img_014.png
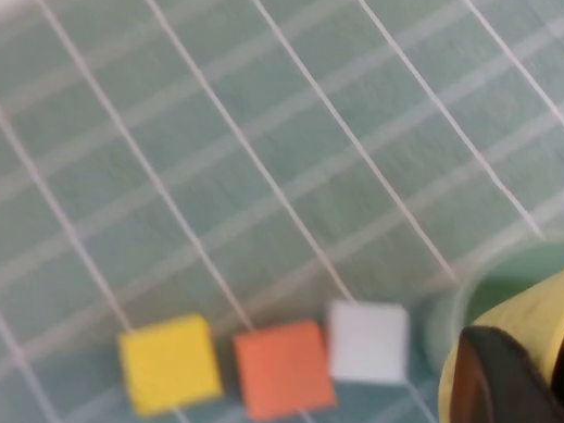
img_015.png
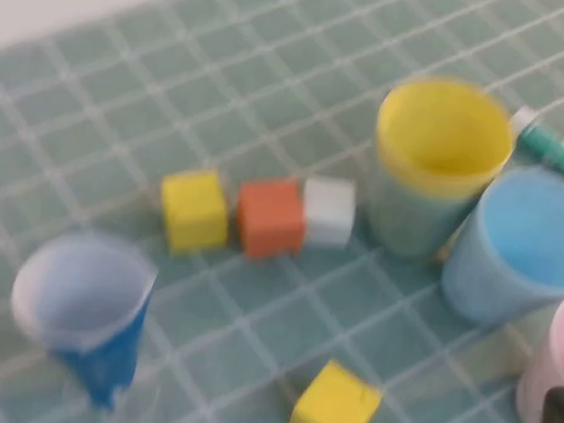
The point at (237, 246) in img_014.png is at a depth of 335 millimeters.
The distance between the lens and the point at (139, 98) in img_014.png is 353 millimeters.
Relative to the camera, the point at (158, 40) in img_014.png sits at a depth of 363 millimeters.
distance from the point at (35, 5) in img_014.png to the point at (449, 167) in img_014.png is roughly 241 millimeters
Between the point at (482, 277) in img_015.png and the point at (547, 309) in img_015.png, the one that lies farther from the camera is the point at (547, 309) in img_015.png.
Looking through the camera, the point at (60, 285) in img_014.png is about 325 millimeters away.
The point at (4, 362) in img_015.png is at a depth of 439 millimeters.
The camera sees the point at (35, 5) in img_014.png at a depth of 364 millimeters.
